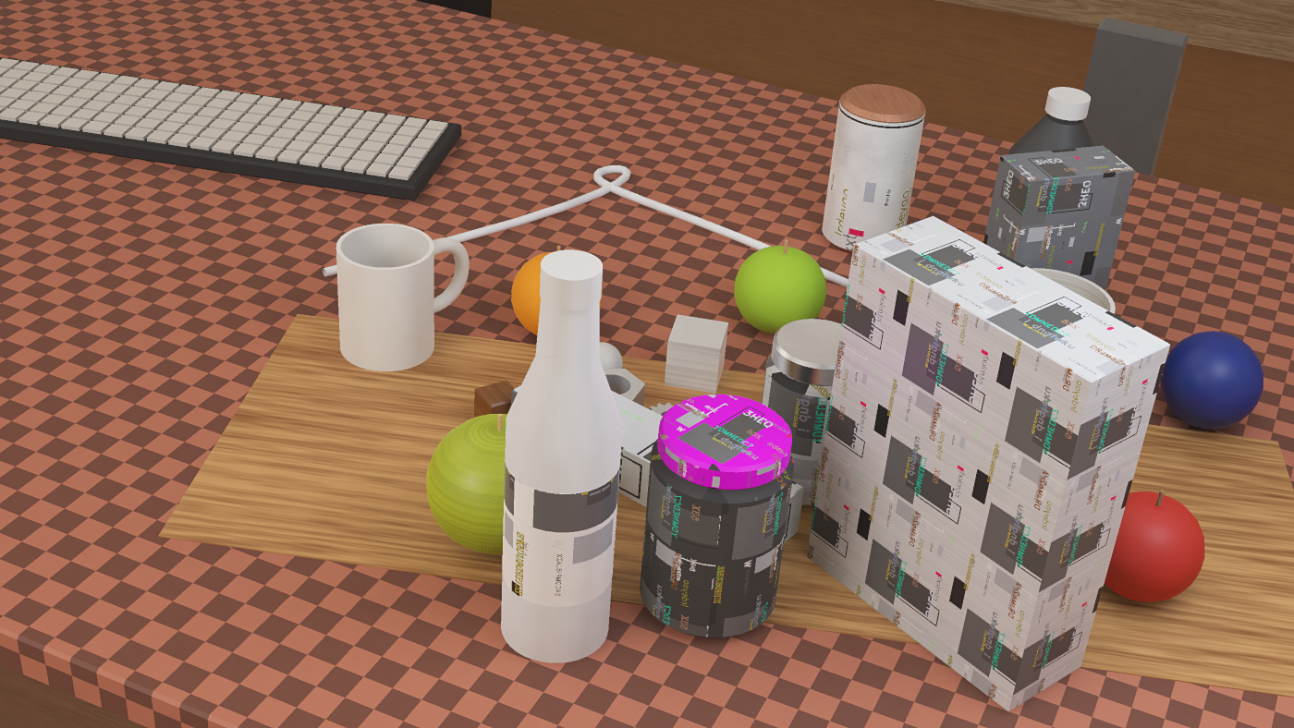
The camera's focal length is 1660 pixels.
Prompt: How much deeper does the keyboard at (222,129) sit in the image than the cube at (696,354)?
A. 530 mm
B. 274 mm
Response: B

Prompt: In this picture, how far from the camera is the bottle at (561,476)?
A. 1531 mm
B. 832 mm
Response: B

Prompt: dist the bottle at (561,476) to point (970,610)?
A. 237 mm
B. 163 mm
Response: A

